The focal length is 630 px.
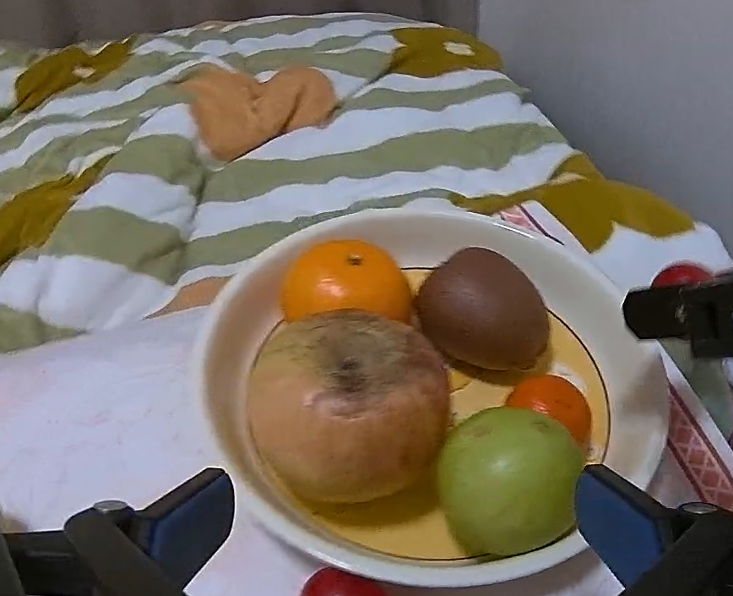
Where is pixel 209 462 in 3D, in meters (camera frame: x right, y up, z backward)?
(-0.068, -0.069, -0.257)

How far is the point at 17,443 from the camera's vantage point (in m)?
0.259

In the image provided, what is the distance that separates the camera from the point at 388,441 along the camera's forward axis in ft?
0.652

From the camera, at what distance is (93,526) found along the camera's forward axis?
0.095 meters

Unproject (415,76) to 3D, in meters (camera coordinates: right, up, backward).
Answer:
(0.072, 0.341, -0.930)

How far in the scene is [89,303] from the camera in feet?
1.815

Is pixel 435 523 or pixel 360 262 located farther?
pixel 360 262

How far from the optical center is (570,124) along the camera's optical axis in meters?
1.048

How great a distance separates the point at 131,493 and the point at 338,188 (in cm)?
53.4

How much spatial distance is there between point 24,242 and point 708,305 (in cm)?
69.2

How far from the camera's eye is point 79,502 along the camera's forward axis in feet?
0.788

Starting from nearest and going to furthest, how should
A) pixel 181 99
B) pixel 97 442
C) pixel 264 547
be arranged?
pixel 264 547, pixel 97 442, pixel 181 99

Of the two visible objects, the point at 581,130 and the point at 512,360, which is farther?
the point at 581,130

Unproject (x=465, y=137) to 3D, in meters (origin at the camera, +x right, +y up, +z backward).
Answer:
(0.126, 0.207, -0.790)

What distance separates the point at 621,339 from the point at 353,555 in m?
0.163

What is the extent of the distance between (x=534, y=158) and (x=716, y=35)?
11.84 inches

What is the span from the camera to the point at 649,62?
2.647ft

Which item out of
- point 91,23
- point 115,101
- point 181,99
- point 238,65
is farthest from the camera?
point 91,23

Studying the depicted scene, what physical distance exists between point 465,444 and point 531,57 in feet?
3.510

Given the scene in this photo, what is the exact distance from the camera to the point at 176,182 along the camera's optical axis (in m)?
0.701

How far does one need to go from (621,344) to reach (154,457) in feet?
0.714

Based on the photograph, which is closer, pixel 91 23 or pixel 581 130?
pixel 581 130

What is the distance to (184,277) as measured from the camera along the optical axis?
2.041 ft
